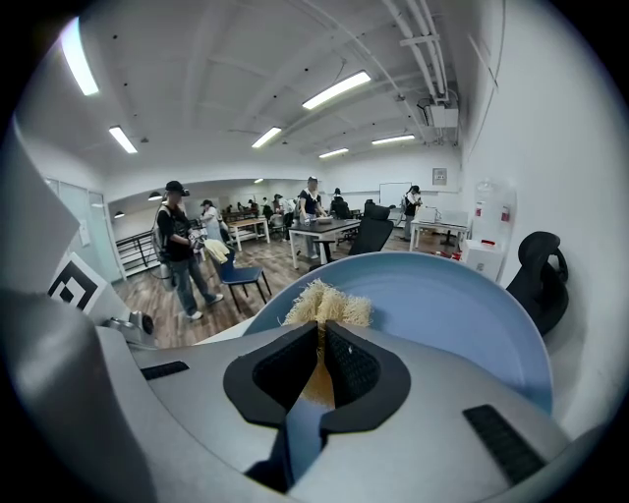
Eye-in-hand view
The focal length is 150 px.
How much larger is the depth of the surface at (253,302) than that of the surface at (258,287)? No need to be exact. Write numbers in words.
One foot
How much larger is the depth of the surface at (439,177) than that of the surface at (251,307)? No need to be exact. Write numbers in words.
Six feet
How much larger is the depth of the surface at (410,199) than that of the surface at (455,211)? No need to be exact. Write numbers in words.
Five feet
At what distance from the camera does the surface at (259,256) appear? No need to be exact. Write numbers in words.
Eleven feet
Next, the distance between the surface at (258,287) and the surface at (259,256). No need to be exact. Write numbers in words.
Seven feet
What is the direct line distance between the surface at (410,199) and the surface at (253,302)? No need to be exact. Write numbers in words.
Fourteen feet
